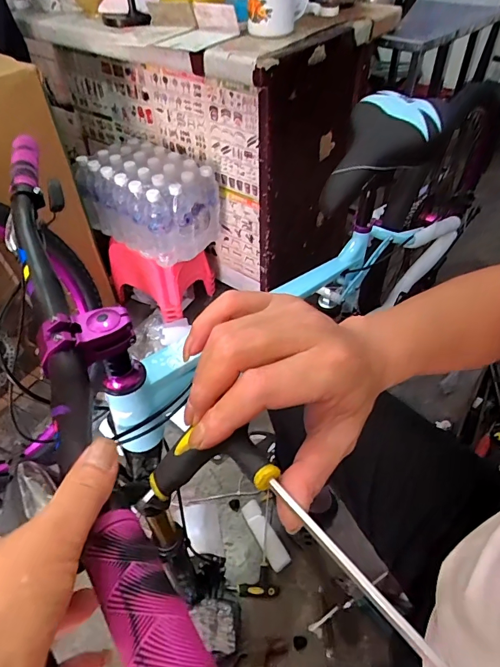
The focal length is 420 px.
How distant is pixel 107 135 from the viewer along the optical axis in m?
1.38

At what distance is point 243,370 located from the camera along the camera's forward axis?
22.2 cm

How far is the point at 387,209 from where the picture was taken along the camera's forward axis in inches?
36.74

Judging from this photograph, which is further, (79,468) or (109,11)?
(109,11)

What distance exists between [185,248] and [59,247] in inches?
13.14

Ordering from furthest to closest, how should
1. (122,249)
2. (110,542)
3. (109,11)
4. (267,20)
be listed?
(122,249), (109,11), (267,20), (110,542)

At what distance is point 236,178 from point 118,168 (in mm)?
314

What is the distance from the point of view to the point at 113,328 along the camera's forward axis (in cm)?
40.0

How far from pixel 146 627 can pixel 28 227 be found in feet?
1.39

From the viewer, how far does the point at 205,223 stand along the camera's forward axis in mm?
1199

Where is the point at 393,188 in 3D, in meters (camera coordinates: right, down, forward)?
(0.298, -0.301, 0.870)

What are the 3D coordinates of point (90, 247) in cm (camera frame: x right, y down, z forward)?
(-47.2, -25.3, 123.5)

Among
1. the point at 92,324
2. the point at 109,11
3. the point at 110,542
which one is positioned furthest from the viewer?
the point at 109,11

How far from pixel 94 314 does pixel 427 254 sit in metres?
0.94

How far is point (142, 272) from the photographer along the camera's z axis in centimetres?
125.3

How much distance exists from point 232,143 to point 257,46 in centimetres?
26.4

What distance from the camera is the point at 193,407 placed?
237 mm

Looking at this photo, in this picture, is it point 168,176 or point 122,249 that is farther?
point 122,249

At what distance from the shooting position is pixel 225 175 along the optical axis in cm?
117.5

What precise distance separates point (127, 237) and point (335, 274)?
0.68m

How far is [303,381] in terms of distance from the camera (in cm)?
21.6

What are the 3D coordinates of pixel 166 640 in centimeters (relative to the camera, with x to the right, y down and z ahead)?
(-3.4, 12.4, 17.0)

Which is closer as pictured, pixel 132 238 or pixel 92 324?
pixel 92 324
